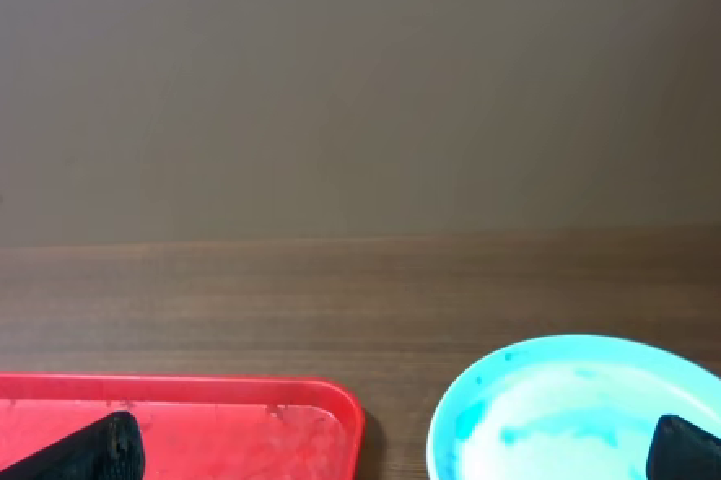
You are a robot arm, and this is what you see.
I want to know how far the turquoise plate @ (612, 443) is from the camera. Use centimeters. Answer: The camera is 31.0 cm from the turquoise plate @ (612, 443).
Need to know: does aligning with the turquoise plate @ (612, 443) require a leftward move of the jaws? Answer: No.
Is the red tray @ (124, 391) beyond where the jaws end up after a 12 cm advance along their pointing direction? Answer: Yes.
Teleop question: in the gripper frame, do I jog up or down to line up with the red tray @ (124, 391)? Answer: In gripper coordinates, pointing straight at the red tray @ (124, 391) requires the gripper to move down.
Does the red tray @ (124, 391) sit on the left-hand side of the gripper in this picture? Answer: Yes.
